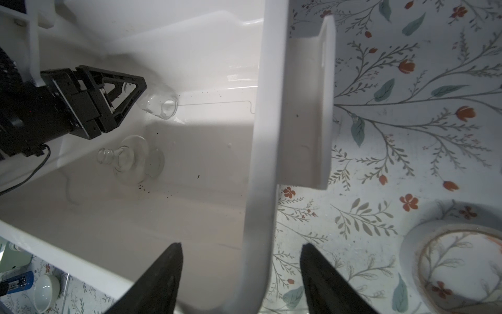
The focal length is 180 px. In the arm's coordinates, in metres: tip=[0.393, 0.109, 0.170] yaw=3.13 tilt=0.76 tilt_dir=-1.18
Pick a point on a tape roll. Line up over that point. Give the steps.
Tape roll: pixel (450, 281)
Spot straight below the gripper: (281, 217)
Offset right in the image ~ 0.162 m
Offset up in the image ~ -0.050 m
Image right, in the arm's axes = (cos(yaw), sin(yaw)) = (cos(3.13), sin(3.13)) = (-1.000, 0.012)
Image up, in the arm's axes = (-sin(yaw), cos(yaw)) = (-0.012, -1.000)
Move = offset right * image right + offset up * image up = 0.162 * (-1.000, 0.012) + (-0.050) * (-0.012, -1.000) = (-0.161, 0.052) m
Target = tip + move = (0.393, 0.109) + (-0.161, 0.052) = (0.232, 0.161) m
Distance to move = sqrt((-0.161)**2 + 0.052**2) = 0.169 m
Already lined up (within 0.02 m)? 0.169 >= 0.02, so no
